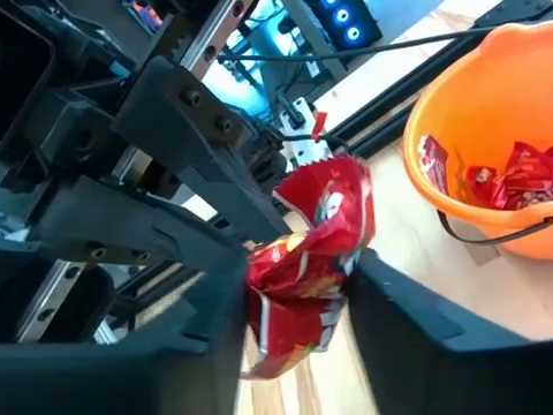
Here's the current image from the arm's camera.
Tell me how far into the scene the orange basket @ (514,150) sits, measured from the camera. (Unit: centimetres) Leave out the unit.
35.5
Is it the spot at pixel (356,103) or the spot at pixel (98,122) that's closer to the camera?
spot at pixel (98,122)
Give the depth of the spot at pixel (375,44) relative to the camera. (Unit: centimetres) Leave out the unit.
204.4
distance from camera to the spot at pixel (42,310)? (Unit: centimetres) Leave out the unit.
14.1
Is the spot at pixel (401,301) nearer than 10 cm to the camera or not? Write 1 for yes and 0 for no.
1
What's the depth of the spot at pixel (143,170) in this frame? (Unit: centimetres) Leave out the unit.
14.1
